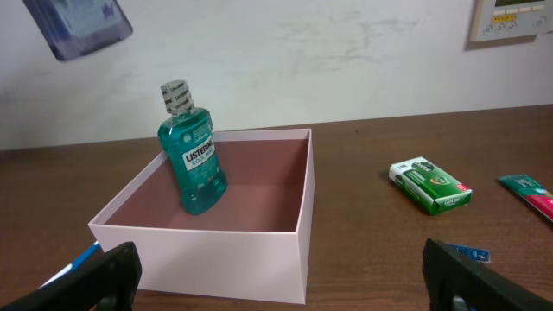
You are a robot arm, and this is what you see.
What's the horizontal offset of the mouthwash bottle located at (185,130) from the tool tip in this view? Left by 10.8 centimeters
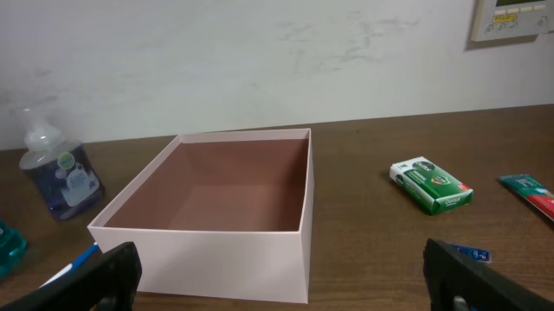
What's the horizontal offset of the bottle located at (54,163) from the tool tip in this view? Left by 31.1 centimeters
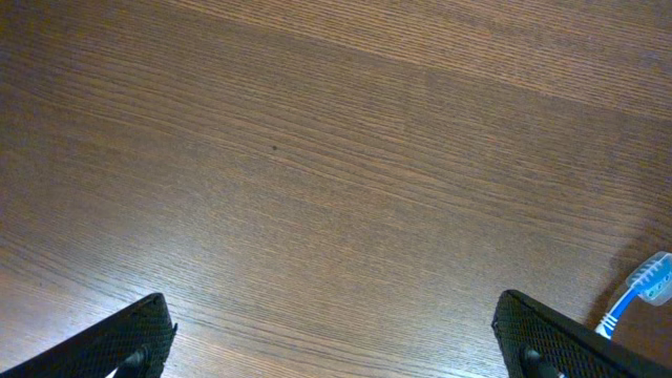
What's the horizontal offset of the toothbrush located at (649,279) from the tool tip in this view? Right by 23.2 centimeters
